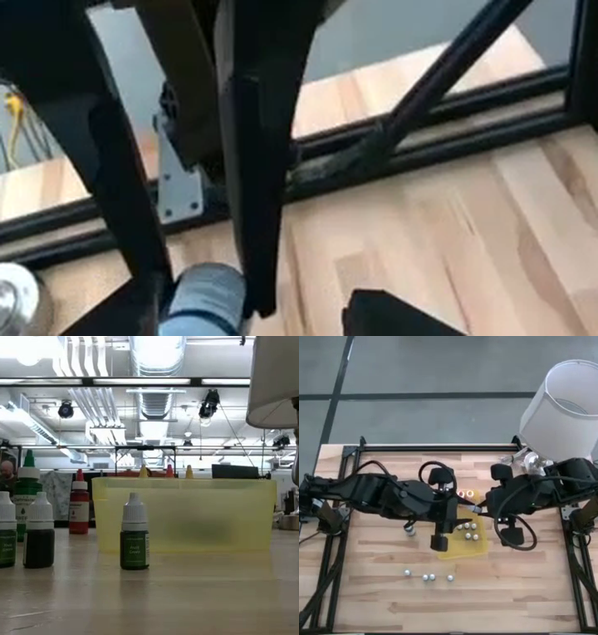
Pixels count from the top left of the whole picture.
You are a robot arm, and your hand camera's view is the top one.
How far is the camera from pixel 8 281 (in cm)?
63.2

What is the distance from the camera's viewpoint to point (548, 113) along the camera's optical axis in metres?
0.674

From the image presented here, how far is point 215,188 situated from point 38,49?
0.541 meters

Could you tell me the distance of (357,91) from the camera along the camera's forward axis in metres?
0.774

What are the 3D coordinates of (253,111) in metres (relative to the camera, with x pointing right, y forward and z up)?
(-0.010, 0.128, 0.011)

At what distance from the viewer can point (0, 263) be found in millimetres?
663

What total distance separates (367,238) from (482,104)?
19.9 centimetres

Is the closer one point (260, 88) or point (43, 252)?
point (260, 88)

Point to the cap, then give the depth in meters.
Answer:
(201,319), 0.116 meters

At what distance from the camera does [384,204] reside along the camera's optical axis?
2.136ft

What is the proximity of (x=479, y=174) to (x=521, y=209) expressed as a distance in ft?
0.187

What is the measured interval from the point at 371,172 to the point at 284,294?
0.163 meters

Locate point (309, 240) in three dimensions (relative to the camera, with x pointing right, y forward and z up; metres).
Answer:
(0.008, 0.636, -0.073)

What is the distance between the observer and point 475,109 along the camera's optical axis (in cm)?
70.2

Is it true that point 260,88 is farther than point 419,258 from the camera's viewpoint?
No

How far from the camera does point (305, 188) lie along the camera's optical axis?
666 millimetres

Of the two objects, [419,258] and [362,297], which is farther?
[419,258]

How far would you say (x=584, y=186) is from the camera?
0.618 metres
